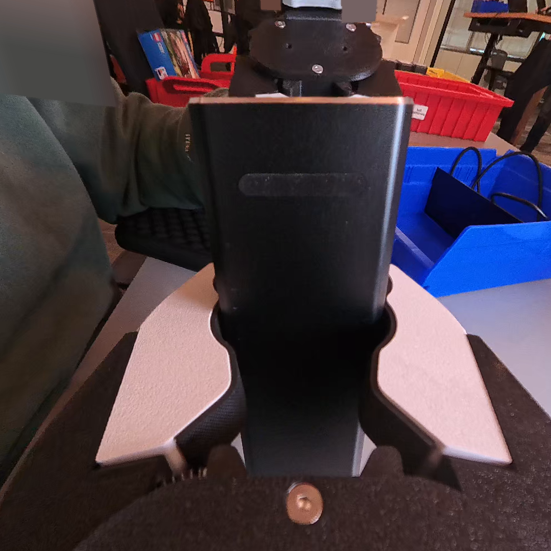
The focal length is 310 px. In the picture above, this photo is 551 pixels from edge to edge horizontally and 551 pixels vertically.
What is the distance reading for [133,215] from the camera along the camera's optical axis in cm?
39.3

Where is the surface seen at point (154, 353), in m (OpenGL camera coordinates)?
(-0.032, -0.021, -0.085)

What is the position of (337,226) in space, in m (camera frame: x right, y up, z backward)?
(0.016, 0.012, -0.077)

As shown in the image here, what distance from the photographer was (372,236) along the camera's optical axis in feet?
0.26

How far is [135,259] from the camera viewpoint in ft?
1.25

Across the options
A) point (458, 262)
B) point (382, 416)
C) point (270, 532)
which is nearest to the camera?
point (270, 532)

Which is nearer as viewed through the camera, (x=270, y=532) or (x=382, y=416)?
(x=270, y=532)

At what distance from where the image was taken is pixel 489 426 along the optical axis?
0.195 ft

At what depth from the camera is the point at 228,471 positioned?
57 mm

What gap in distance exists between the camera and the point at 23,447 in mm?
206

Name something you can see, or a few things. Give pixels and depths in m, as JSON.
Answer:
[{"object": "long red bin", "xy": [450, 109], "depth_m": 0.758}, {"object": "blue bin", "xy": [514, 258], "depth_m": 0.314}]

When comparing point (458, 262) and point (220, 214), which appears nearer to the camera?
point (220, 214)

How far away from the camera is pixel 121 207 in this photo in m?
0.38

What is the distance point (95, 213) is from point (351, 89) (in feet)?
0.81

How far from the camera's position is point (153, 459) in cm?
6.1

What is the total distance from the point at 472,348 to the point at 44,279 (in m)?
0.27

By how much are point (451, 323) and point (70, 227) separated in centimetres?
27.8

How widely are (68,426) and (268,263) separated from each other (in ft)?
0.18
